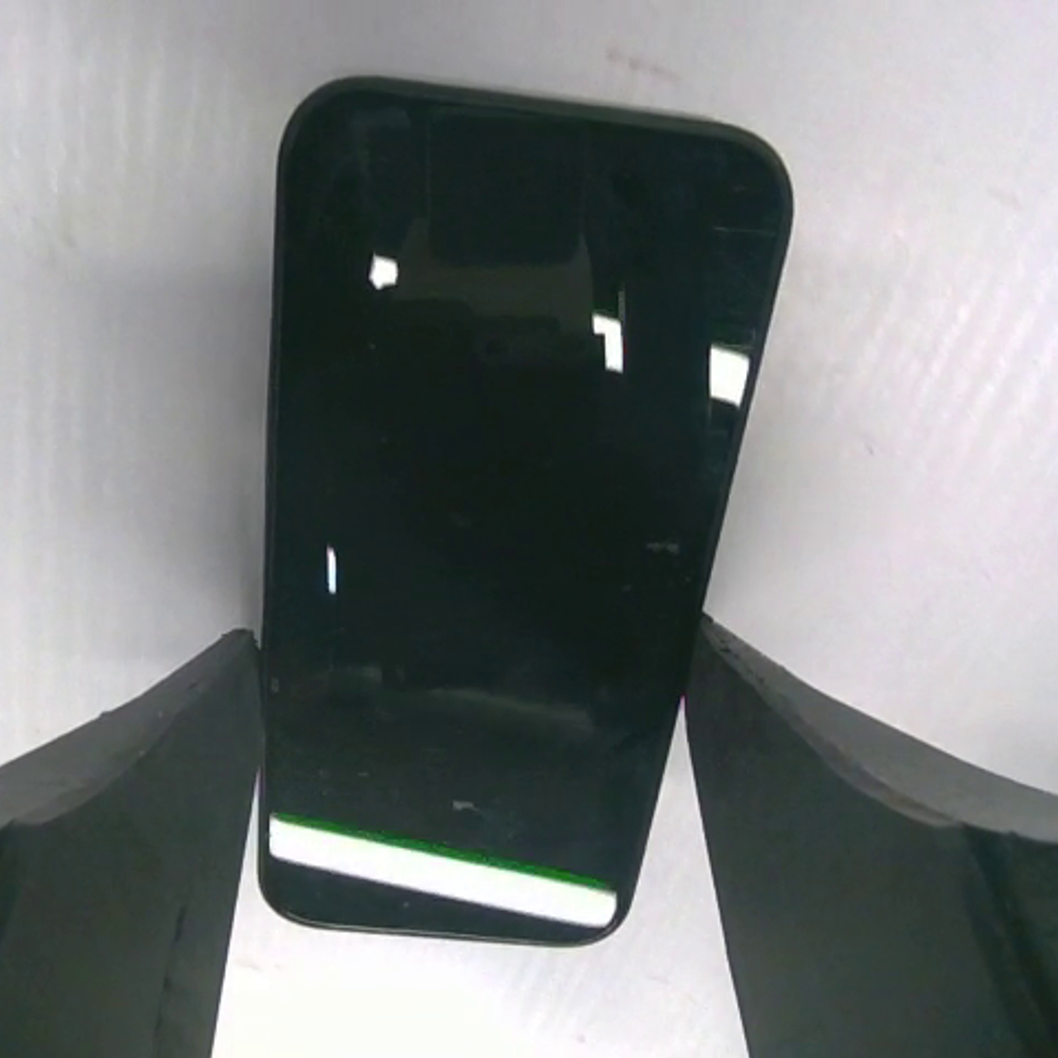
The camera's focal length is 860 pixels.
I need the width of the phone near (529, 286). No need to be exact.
7 cm
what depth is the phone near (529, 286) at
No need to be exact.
12 cm
